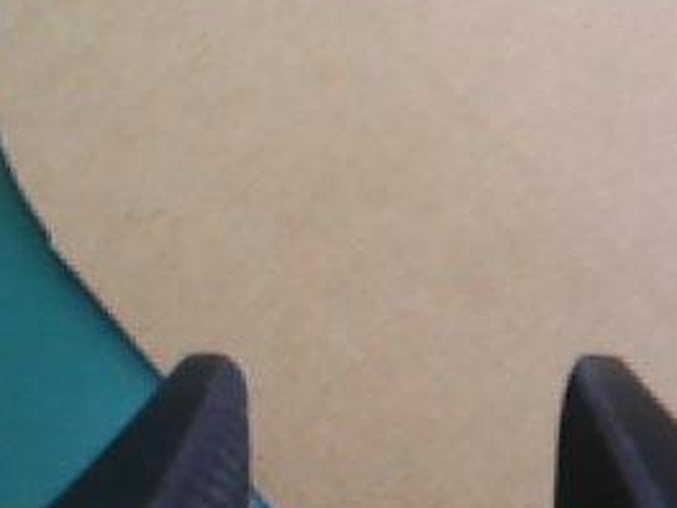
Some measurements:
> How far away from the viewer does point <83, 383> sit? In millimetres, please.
316
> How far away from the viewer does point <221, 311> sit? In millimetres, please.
322
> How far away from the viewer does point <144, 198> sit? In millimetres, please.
335
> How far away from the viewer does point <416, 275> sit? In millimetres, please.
327
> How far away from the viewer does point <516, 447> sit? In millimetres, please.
309
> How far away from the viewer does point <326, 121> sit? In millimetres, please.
346
